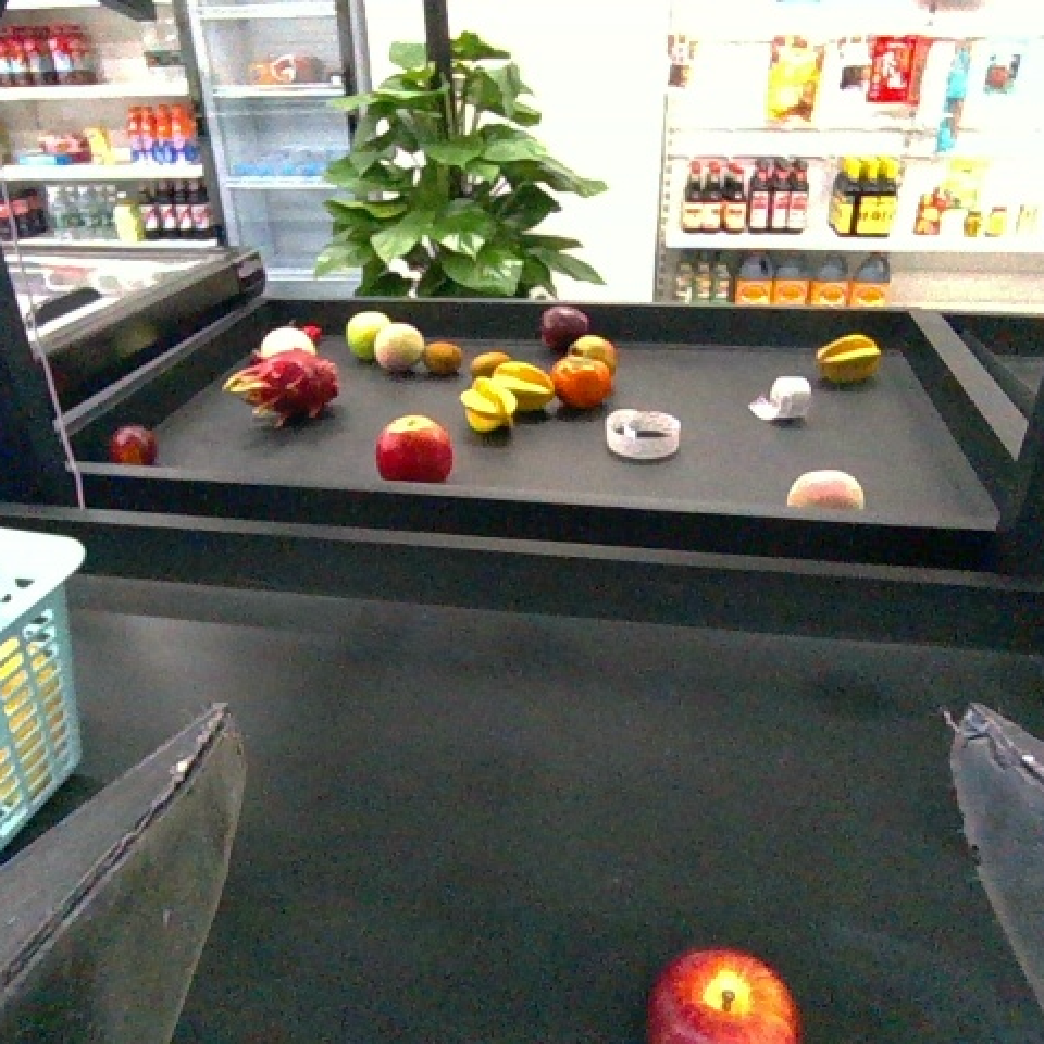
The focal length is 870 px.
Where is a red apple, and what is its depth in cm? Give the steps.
Position in the image: (716, 995)
Edge pixels: (651, 997), (790, 997)
Span in pixels = 790 - 651 = 139 px
Actual span ≈ 7.3 cm
Distance from the camera = focal length * actual span / span in pixels = 870 * 7.3 / 139 = 45.7 cm
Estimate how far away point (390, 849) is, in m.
0.607
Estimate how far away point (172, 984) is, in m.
0.083
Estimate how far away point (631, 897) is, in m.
0.568
